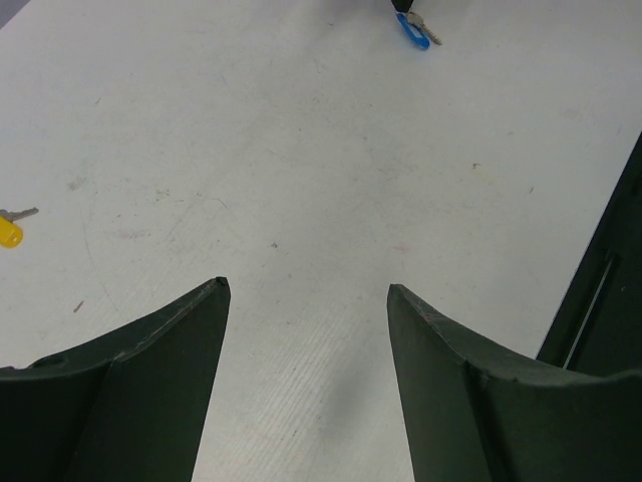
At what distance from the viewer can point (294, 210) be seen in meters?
0.355

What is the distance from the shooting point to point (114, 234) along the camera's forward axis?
37.1 centimetres

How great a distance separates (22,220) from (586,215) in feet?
1.706

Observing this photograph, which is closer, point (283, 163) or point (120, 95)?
point (283, 163)

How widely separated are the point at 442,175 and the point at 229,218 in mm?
195

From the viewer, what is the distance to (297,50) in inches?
16.49

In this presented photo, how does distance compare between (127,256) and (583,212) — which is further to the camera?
(127,256)

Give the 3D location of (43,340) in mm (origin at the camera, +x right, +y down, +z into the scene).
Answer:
(-242, 84, 343)

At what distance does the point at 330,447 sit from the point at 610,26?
45.8cm

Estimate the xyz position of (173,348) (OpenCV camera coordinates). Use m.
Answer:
(-0.036, 0.025, 0.097)

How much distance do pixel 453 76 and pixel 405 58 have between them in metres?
0.052

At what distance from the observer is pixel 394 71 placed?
0.392m

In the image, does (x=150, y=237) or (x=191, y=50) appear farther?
(x=191, y=50)

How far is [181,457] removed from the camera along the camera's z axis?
10.3 centimetres

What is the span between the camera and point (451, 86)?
0.377 meters

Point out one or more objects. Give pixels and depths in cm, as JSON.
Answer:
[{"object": "blue key", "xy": [409, 28], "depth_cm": 40.0}]

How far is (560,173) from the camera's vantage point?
0.333 meters

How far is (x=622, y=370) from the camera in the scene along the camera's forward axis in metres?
0.278
